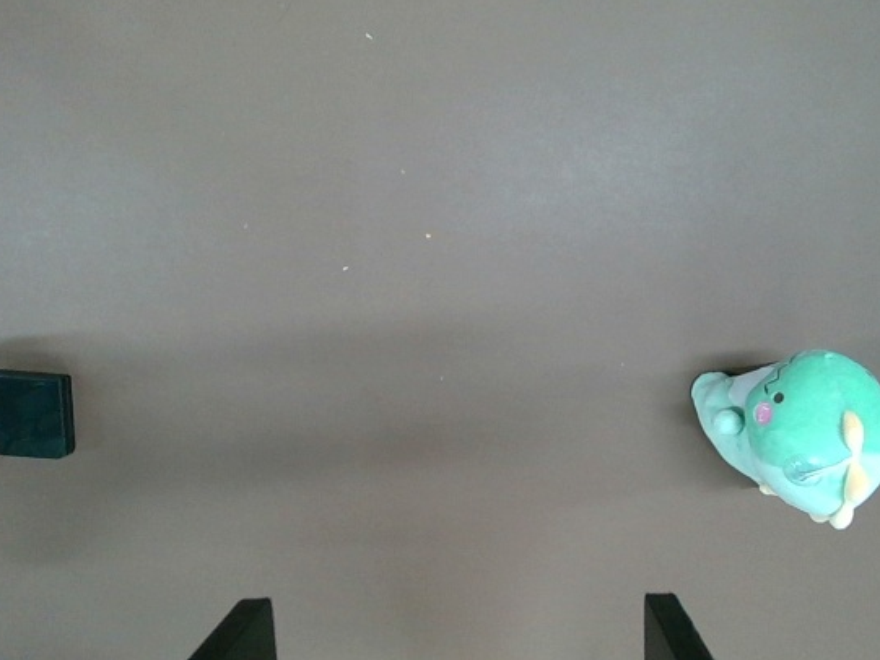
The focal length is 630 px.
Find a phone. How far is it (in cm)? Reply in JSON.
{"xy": [28, 412], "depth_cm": 59.9}
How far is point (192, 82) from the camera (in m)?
0.551
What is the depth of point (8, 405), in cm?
59.7
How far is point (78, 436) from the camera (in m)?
0.623
